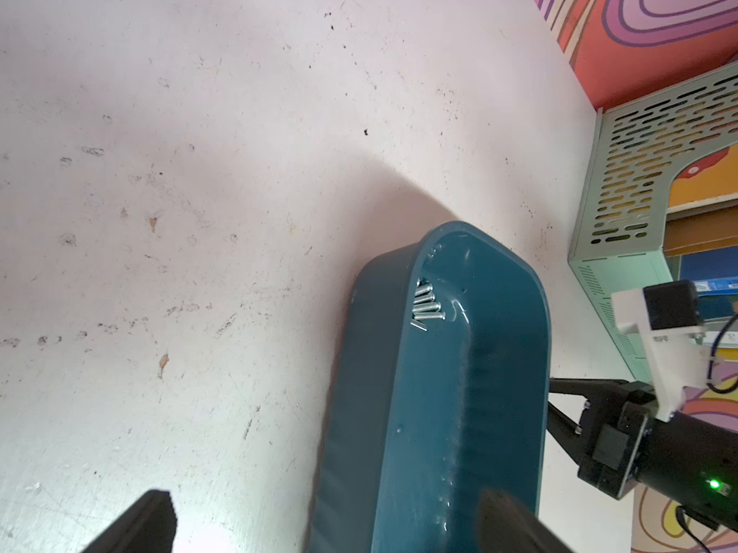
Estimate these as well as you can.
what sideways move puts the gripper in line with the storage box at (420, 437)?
It comes to 7.6 cm right.
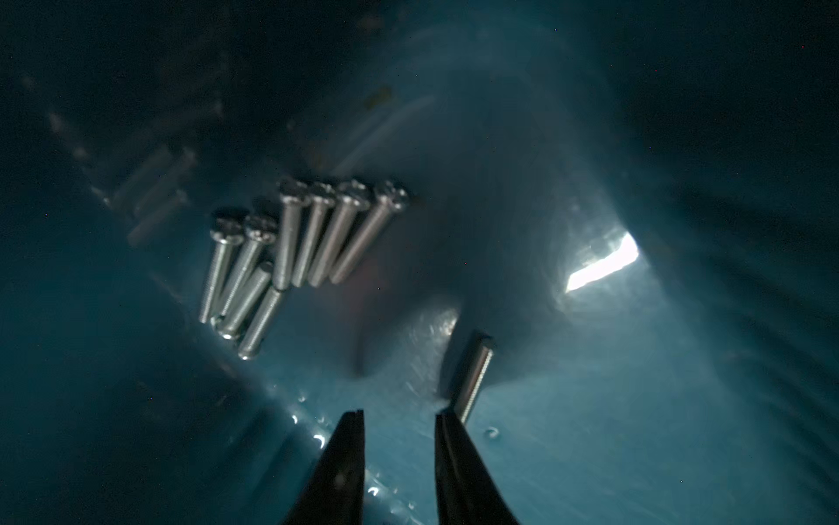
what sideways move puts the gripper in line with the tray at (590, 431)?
It comes to 6.1 cm right.
